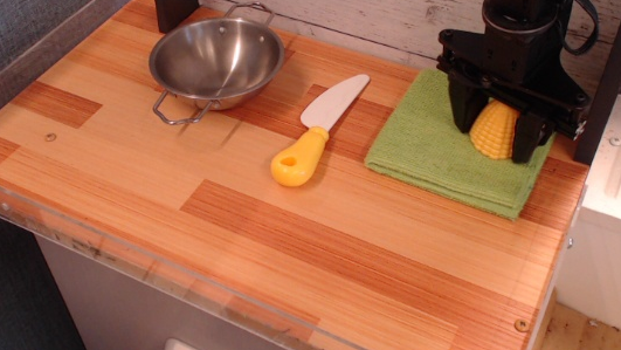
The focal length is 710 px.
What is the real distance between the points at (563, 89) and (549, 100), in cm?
1.1
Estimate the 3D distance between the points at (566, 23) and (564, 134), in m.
0.065
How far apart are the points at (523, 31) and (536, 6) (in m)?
0.015
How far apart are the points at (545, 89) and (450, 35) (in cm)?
7.1
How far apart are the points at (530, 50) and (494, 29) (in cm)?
2.6
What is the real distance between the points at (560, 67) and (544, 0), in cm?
6.1
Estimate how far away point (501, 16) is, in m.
0.390
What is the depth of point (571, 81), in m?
0.415
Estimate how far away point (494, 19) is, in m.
0.389
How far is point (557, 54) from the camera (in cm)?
42.9
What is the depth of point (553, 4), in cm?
39.0
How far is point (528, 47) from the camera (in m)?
0.394
